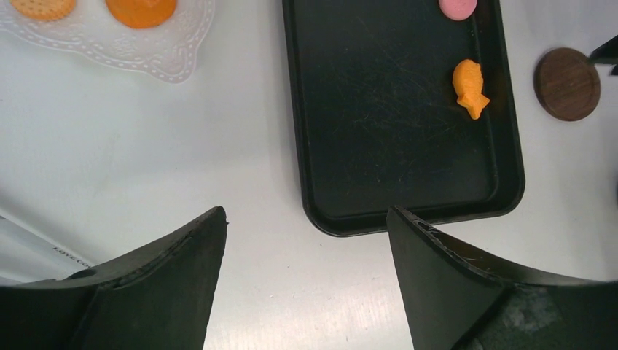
What is the depth gap between the gripper fingertips and the dark wooden coaster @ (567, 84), along the approach direction only?
(A) 9.5 inches
(B) 13.4 inches

A

Tell me the sideways offset of the tray @ (393, 147) relative to the end effector.
(A) left 3.6 inches
(B) right 3.6 inches

B

how much to nudge the hand left or right for the dark wooden coaster
(A) right 12.3 inches
(B) left 12.3 inches

A

remaining gripper advance to the tray @ (393, 147)?
(A) 1.4 inches
(B) 0.7 inches
(C) 6.0 inches
(D) 2.9 inches

C

Left/right offset of the orange pastry @ (466, 76) with respect to the end effector?
(A) right 6.7 inches
(B) left 6.7 inches

A

